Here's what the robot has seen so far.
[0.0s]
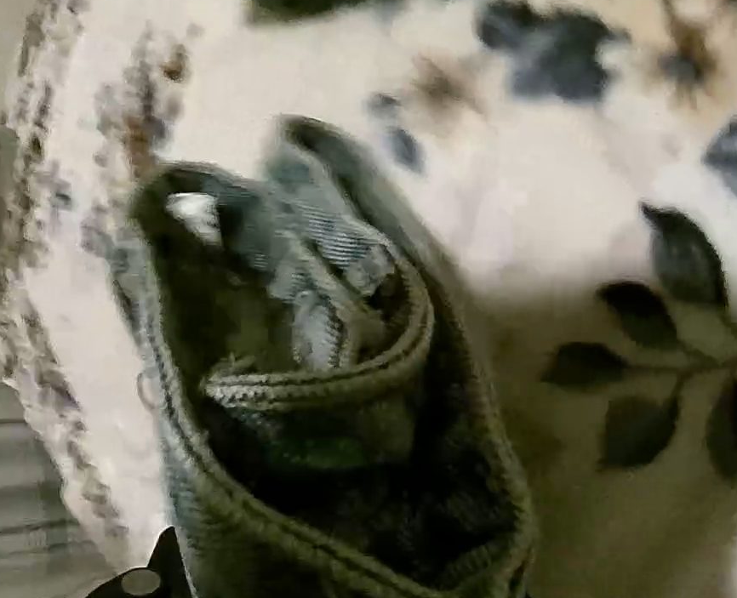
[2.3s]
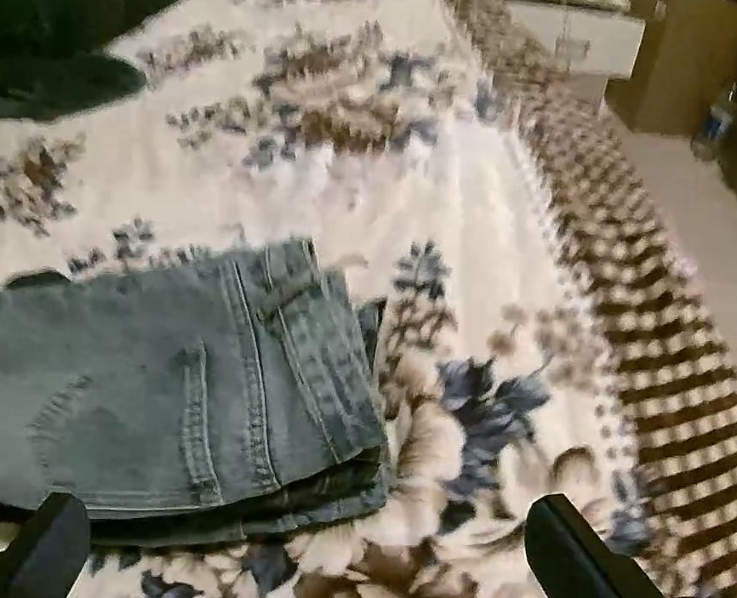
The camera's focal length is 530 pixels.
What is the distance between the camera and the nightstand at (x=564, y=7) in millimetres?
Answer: 1178 mm
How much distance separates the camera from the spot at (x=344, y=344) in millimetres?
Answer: 328 mm
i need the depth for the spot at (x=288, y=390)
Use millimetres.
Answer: 323 mm
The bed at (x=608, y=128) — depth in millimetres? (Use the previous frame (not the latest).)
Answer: 104 mm
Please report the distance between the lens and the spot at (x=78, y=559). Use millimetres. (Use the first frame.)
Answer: 1314 mm
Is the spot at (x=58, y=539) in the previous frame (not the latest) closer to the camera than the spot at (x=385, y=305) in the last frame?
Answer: No
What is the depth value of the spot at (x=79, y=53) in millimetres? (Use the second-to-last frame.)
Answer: 407 mm
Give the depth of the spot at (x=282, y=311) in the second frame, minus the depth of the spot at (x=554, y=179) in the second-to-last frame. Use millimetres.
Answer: 240 mm
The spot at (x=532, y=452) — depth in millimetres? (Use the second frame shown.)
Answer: 413 mm
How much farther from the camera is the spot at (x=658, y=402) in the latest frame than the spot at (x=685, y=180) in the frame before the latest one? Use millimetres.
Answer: 350 mm
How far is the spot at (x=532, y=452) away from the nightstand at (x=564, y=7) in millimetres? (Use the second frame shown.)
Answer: 1252 mm
